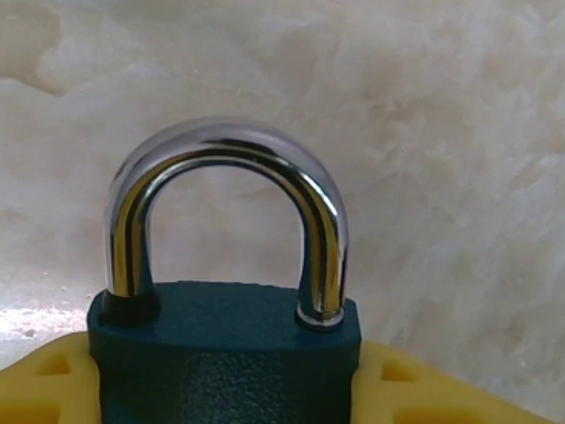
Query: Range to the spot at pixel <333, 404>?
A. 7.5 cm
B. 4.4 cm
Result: A
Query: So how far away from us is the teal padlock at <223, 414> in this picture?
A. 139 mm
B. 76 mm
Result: B
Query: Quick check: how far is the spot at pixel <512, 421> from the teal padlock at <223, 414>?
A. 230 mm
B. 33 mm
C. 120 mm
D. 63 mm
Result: B
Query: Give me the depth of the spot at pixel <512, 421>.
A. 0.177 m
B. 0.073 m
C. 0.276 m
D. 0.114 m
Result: B
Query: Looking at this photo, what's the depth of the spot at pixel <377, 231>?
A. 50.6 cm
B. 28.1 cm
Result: B
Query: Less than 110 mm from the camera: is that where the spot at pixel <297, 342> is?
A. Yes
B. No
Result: A
